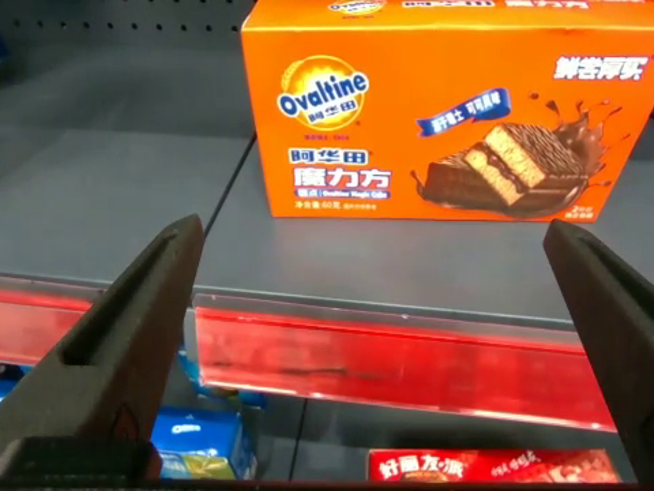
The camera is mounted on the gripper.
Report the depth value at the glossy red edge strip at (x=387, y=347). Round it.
22 cm
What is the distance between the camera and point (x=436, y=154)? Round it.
24 cm
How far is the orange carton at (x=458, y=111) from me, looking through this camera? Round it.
22 cm
